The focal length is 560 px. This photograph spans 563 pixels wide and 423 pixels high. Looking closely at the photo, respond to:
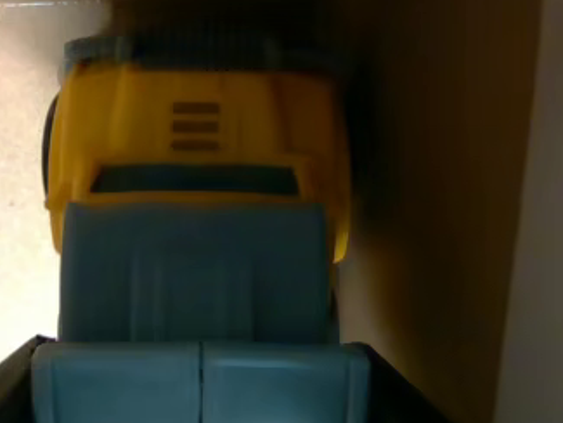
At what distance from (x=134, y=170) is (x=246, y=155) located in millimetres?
19

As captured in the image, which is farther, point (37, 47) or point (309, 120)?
point (37, 47)

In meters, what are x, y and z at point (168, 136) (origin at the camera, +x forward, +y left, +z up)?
(0.092, 0.019, 0.013)

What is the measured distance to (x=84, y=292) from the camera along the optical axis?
0.073m

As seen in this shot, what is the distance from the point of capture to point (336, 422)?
7.7 centimetres

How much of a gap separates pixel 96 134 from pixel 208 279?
0.115 feet

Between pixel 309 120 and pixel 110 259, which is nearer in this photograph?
pixel 110 259

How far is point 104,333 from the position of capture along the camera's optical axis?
0.073 meters

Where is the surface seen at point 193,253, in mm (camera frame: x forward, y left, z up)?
(76, 12, -6)

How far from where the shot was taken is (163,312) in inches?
2.92

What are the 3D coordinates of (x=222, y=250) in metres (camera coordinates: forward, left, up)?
(0.077, 0.008, -0.005)

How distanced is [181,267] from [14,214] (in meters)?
0.090

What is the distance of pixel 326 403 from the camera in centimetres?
7.6

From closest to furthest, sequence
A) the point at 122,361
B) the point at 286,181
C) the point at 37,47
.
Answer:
the point at 122,361, the point at 286,181, the point at 37,47

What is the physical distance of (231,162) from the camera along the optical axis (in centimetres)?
9.1

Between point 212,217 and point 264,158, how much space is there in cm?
1.9

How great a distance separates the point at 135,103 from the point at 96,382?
0.153ft

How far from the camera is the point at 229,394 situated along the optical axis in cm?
7.3

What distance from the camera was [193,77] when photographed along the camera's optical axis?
97mm

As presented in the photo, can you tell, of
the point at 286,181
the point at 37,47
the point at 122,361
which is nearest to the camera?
the point at 122,361

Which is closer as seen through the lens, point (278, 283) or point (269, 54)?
point (278, 283)

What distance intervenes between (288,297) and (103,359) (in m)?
0.026

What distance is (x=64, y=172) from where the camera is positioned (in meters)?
0.090
